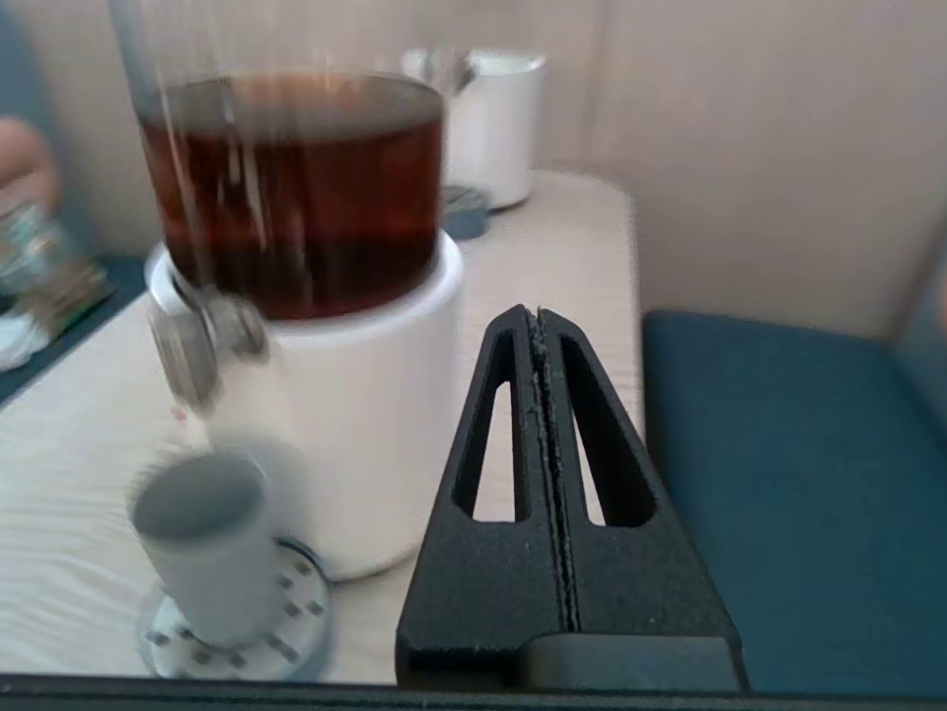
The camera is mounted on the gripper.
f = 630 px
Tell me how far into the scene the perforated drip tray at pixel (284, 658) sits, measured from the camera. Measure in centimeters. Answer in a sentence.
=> The range from the camera to the perforated drip tray at pixel (284, 658) is 39.6 centimeters.
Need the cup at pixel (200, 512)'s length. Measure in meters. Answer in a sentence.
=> The object referred to as the cup at pixel (200, 512) is roughly 0.121 meters long.
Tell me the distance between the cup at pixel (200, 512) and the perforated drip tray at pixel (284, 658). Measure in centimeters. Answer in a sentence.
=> distance from the cup at pixel (200, 512) to the perforated drip tray at pixel (284, 658) is roughly 10.6 centimeters
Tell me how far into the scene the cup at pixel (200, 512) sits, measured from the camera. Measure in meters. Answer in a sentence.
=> The camera sees the cup at pixel (200, 512) at a depth of 0.395 meters.
